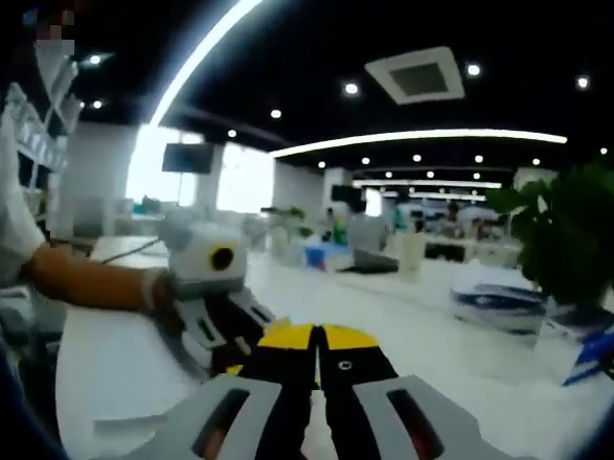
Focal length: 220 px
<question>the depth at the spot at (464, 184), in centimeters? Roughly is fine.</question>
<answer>Approx. 461 cm.</answer>
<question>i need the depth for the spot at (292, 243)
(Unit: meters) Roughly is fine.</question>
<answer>Approx. 0.69 m.</answer>
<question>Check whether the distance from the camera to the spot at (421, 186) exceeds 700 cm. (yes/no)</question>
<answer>No.</answer>
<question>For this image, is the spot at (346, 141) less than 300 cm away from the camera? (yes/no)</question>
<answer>No.</answer>
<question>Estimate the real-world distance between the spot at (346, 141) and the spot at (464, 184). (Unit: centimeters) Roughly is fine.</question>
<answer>Approx. 334 cm.</answer>
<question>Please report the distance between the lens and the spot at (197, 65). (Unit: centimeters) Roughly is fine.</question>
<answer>Approx. 184 cm.</answer>
